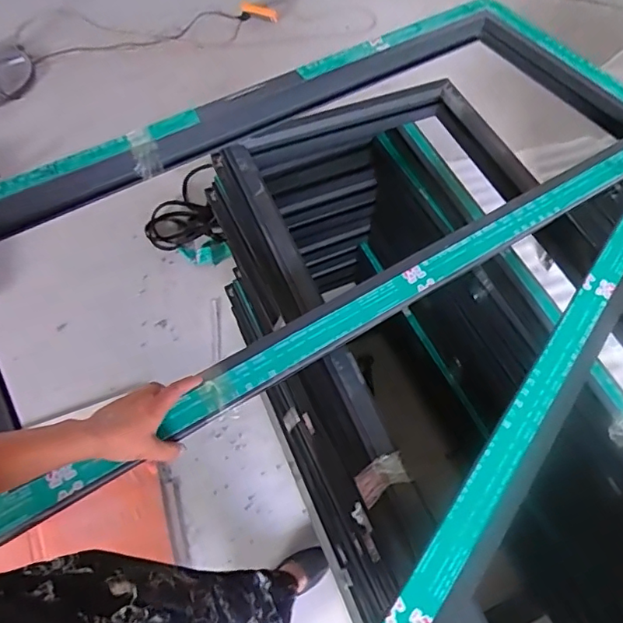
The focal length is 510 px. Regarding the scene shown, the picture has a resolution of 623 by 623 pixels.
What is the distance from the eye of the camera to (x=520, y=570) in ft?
4.22

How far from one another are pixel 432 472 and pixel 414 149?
34.22 inches

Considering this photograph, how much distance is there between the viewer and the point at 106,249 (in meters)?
1.88

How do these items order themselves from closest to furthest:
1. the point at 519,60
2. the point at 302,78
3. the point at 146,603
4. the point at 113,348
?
1. the point at 146,603
2. the point at 302,78
3. the point at 519,60
4. the point at 113,348

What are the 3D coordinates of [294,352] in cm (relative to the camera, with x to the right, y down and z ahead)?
(-2.3, 5.8, 72.3)

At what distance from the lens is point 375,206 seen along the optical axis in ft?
4.86

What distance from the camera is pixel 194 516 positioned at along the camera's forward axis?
4.737 feet

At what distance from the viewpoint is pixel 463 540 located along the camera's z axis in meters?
0.59

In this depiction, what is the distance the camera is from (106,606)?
0.53 metres

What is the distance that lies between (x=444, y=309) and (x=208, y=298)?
0.83 m

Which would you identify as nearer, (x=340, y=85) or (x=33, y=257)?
(x=340, y=85)

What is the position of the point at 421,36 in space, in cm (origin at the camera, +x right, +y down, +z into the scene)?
(24.7, -61.1, 115.2)

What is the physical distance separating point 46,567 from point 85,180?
654 millimetres

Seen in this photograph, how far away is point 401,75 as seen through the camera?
1169mm

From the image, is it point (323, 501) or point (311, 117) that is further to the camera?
point (323, 501)

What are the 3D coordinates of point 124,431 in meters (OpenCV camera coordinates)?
(-0.210, 0.134, 0.582)

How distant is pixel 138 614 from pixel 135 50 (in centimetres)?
265.6

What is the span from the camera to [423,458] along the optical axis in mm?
1457

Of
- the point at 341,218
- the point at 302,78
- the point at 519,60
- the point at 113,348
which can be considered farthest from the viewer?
the point at 113,348

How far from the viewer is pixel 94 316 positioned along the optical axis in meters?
1.79

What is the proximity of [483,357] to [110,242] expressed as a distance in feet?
4.47

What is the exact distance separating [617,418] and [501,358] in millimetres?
428

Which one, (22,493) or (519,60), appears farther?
(519,60)
